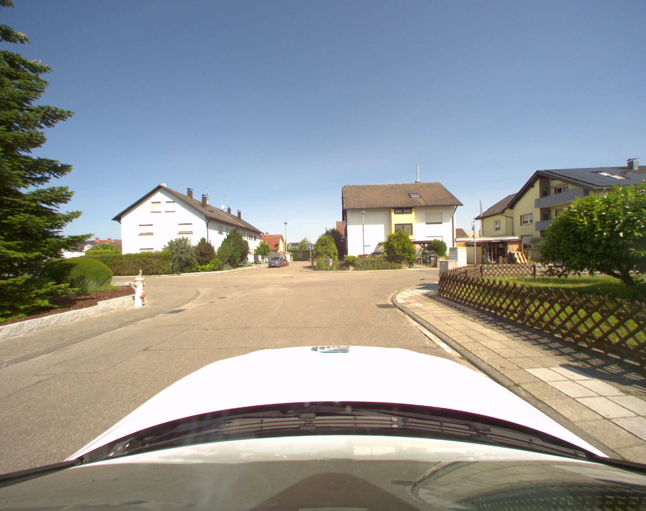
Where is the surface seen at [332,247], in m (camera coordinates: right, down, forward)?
(0.55, -0.78, 29.34)

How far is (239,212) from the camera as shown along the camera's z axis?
155 ft

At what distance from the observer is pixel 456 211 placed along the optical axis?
2839 cm

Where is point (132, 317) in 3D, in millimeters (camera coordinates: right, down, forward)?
(-5264, 1676, 6530)

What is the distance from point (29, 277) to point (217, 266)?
66.3ft

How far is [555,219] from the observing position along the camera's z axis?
20.9 ft

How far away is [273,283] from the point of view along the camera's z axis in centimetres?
1345

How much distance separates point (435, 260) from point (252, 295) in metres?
18.0

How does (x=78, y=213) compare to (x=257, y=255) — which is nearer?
(x=78, y=213)

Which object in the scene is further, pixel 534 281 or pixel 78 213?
pixel 534 281

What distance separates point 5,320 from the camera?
209 inches

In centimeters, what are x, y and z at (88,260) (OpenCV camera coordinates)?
(-1075, 28, 1088)

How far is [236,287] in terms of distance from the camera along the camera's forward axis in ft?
40.2

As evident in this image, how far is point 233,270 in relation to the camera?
29.4 m

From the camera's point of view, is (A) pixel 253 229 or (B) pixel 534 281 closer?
(B) pixel 534 281

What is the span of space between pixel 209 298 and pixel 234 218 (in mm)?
38299

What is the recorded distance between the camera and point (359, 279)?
13752 mm

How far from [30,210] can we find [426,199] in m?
30.4

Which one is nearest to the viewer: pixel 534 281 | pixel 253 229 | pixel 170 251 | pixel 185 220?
pixel 534 281

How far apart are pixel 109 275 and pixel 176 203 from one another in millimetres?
20299

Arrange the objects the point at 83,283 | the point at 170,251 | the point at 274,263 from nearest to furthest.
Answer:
the point at 83,283
the point at 170,251
the point at 274,263

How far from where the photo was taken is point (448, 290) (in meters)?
7.43

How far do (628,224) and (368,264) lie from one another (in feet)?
55.9
